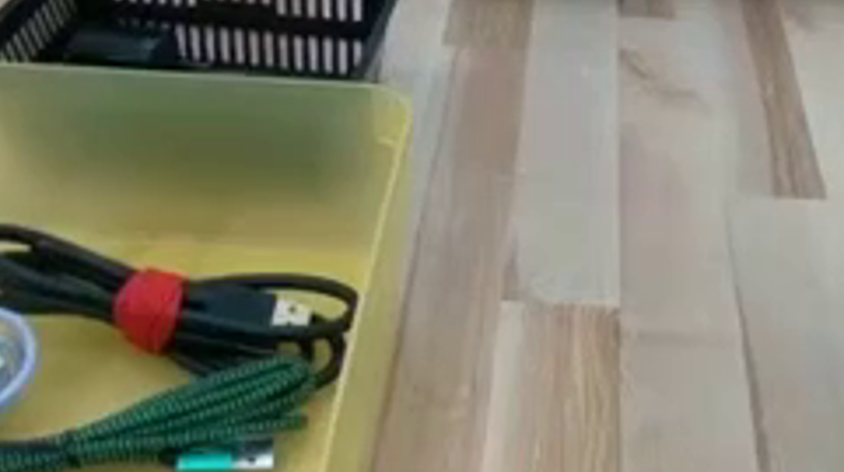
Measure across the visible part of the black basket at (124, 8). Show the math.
Actual size ≈ 14.9 cm
Edges: (11, 1), (385, 21)
Size in pixels = √((385 − 11)² + (21 − 1)²) = 375 px
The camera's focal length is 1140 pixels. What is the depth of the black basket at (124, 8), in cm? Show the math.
Distance = focal length × actual size / size in pixels = 1140 × 14.9 / 375 = 45.3 cm
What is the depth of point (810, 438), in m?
0.37
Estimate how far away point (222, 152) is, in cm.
41.6
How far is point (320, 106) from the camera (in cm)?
39.9
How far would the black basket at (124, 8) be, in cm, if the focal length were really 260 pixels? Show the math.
Distance = focal length × actual size / size in pixels = 260 × 14.9 / 375 = 10.3 cm
